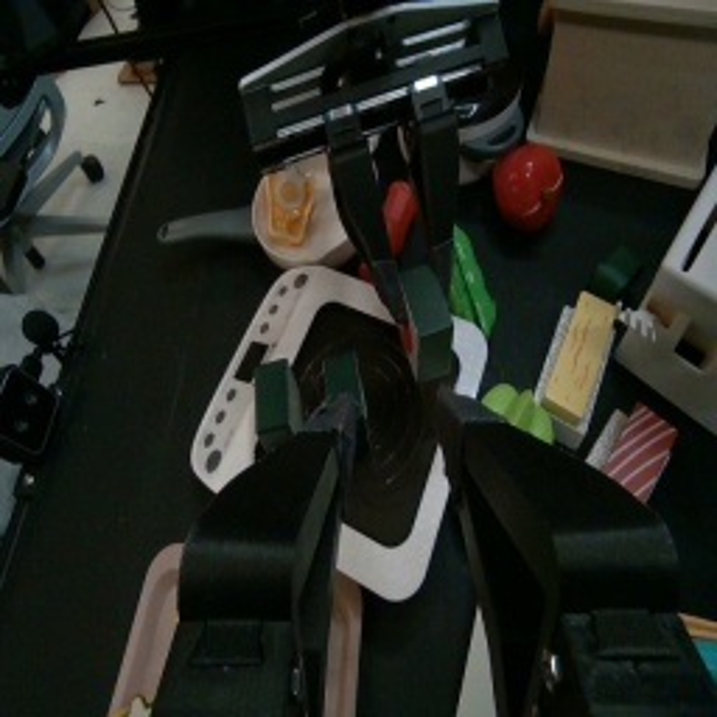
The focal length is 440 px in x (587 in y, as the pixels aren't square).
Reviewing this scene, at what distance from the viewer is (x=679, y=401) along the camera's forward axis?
32.6 centimetres

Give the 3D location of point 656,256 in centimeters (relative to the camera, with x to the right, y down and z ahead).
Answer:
(26.0, -6.6, 38.2)

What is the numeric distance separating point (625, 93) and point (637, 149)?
43 millimetres

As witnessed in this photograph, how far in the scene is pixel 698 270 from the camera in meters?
0.28

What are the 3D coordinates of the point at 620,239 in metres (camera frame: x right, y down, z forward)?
(0.235, -0.079, 0.394)

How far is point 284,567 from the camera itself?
62 millimetres

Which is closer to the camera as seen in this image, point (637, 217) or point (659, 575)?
point (659, 575)

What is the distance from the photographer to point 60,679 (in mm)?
318

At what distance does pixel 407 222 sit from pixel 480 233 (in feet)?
0.23

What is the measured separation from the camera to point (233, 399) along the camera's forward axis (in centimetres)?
35.4

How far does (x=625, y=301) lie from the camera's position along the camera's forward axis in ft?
1.19

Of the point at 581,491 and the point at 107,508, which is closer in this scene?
the point at 581,491

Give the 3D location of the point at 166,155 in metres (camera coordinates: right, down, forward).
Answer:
(-0.243, -0.188, 0.546)

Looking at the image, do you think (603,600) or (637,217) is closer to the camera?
(603,600)

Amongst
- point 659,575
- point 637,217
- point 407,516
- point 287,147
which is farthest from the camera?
point 637,217

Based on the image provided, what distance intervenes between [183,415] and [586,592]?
0.38 m

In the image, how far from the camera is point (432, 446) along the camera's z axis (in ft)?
1.01

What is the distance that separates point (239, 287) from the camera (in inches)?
17.38

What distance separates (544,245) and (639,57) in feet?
0.45

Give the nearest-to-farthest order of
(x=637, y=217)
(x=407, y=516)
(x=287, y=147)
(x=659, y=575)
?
(x=659, y=575) → (x=287, y=147) → (x=407, y=516) → (x=637, y=217)

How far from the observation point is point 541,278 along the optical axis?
1.276 feet

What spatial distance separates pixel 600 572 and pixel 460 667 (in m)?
0.26

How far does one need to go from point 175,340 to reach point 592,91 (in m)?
0.43
